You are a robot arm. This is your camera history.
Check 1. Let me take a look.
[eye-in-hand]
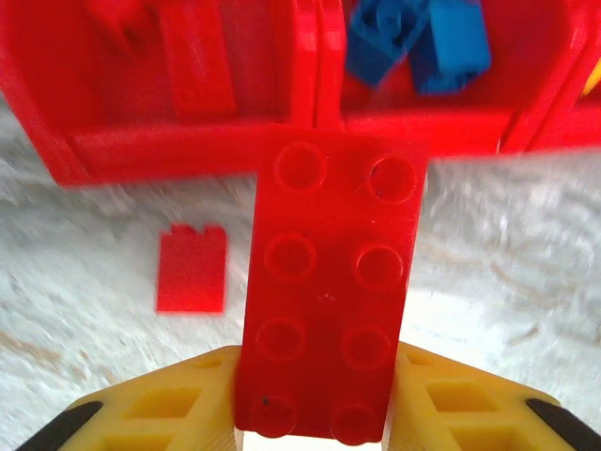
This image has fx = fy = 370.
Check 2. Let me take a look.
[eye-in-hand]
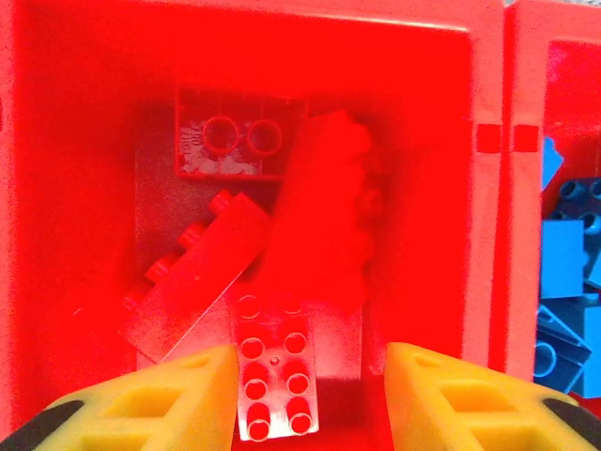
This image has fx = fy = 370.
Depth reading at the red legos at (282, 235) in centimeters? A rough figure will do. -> approximately 13 cm
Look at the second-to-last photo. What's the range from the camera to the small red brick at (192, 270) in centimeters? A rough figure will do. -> approximately 17 cm
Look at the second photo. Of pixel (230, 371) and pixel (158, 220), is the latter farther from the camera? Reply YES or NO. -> YES
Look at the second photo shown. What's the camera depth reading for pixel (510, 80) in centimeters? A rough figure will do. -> approximately 9 cm
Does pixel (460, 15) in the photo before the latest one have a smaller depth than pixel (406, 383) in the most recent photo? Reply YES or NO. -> NO
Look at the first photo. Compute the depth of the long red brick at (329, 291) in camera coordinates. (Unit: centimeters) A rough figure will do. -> approximately 7 cm
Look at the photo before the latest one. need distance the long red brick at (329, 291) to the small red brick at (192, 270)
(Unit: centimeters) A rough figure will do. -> approximately 11 cm
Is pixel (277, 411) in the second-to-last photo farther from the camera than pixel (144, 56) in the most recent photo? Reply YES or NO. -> NO
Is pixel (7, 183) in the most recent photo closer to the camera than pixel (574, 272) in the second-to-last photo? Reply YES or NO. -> YES
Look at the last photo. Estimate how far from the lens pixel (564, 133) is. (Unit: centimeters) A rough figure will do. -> approximately 18 cm
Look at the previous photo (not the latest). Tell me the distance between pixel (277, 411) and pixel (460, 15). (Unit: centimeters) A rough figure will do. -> approximately 22 cm
